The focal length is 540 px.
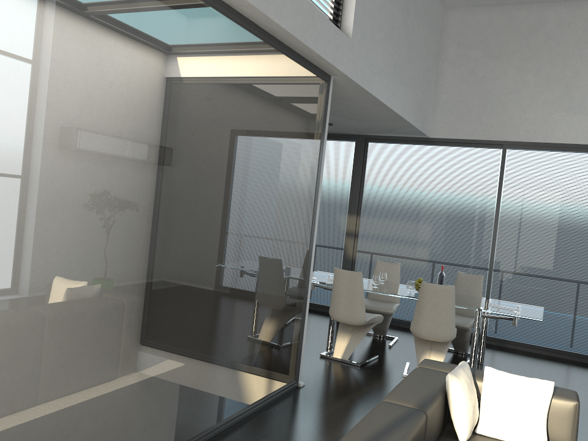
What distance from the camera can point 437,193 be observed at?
755 cm

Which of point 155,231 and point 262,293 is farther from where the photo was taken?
point 262,293

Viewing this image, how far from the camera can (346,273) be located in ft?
18.2

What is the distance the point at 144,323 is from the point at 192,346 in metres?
0.49

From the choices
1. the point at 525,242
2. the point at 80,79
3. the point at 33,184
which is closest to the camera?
the point at 33,184

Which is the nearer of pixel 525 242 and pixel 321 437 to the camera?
pixel 321 437

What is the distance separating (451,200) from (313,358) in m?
3.16

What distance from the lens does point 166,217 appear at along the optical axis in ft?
9.56

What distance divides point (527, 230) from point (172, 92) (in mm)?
5594

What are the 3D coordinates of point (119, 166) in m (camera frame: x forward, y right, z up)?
(2.57, -0.82, 0.25)

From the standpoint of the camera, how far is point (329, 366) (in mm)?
5421

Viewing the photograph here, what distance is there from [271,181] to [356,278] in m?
1.98

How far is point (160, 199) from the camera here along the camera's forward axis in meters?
2.86

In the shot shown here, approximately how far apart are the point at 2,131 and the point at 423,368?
2.57 m

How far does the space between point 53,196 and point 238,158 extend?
1418mm

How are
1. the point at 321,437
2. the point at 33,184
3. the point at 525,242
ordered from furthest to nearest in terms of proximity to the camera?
the point at 525,242 → the point at 321,437 → the point at 33,184

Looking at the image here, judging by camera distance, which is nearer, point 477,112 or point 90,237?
point 90,237

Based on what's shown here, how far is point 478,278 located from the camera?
6.45 metres

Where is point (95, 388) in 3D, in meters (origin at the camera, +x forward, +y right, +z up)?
(2.59, -0.94, -0.79)

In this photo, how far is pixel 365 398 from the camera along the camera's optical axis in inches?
181

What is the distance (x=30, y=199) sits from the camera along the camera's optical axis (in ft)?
7.09

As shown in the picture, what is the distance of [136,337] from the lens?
2.81 m

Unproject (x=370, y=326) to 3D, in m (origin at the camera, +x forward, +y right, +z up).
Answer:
(5.80, 0.81, -1.13)
